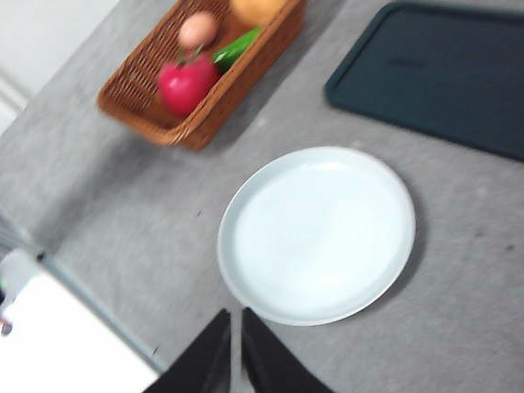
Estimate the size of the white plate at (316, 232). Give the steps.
Actual size: about 18.4 cm
Edge pixels: (246, 305), (386, 165)
Size in the image = sqrt((386 - 246)^2 + (305 - 165)^2) = 198 px
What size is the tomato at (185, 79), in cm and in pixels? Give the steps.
Actual size: about 7.8 cm
Edge pixels: (163, 102), (209, 56)
Size in the image = sqrt((209 - 163)^2 + (102 - 56)^2) = 65 px
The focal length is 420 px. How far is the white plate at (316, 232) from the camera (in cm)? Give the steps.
Depth = focal length * actual size / size in the image = 420 * 18.4 / 198 = 39.0 cm
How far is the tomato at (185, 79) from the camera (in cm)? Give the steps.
Depth = focal length * actual size / size in the image = 420 * 7.8 / 65 = 50.4 cm
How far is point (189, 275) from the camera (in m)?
0.45
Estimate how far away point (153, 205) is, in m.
0.52
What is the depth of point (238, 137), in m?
0.51
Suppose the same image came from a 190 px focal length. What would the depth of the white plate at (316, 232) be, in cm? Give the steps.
Depth = focal length * actual size / size in the image = 190 * 18.4 / 198 = 17.7 cm
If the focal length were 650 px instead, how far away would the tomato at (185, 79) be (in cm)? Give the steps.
Depth = focal length * actual size / size in the image = 650 * 7.8 / 65 = 78.0 cm
